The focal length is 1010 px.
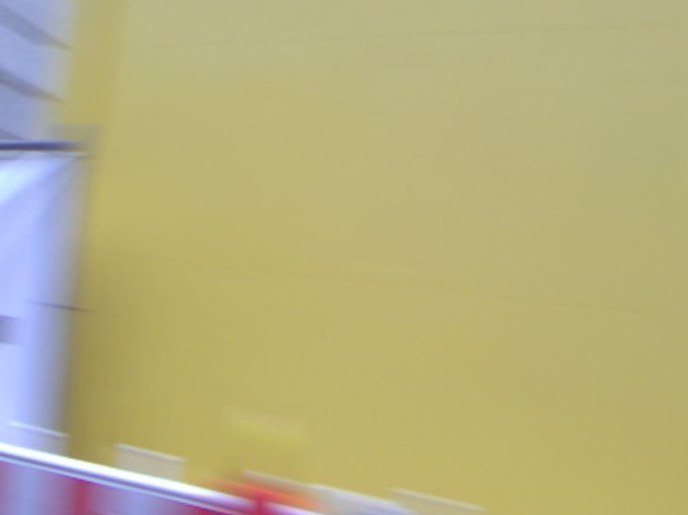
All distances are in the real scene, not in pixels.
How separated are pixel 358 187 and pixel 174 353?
2.57 ft

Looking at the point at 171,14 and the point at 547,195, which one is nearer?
the point at 547,195

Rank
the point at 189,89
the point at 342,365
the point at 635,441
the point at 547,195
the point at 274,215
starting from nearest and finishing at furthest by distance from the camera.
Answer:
the point at 635,441 < the point at 547,195 < the point at 342,365 < the point at 274,215 < the point at 189,89

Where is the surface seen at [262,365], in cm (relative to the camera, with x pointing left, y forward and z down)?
(24, 290, 30)

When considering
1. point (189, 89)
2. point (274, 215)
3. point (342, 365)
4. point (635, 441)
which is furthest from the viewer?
point (189, 89)

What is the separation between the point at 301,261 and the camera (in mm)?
2916

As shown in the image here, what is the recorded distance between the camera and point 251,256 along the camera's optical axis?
9.81 feet

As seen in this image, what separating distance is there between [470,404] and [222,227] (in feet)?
3.14

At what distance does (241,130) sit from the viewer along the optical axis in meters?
3.07

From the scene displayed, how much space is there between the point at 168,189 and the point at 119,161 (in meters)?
0.25

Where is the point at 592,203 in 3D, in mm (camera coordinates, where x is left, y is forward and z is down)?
(-613, 2491, -128)

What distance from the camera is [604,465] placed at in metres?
2.37

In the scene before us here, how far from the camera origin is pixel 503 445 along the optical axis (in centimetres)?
250

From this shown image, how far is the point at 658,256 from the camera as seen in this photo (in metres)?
2.40

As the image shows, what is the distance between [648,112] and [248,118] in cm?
120

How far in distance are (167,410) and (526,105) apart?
4.54 feet

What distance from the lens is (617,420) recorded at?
2366 millimetres

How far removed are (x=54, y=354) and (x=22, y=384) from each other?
157 millimetres

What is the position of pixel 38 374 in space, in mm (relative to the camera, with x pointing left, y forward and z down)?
(940, 3079, 348)

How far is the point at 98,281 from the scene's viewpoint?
334 centimetres

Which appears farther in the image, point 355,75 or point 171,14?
point 171,14

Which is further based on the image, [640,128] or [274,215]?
[274,215]

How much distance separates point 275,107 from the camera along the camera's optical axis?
301 cm
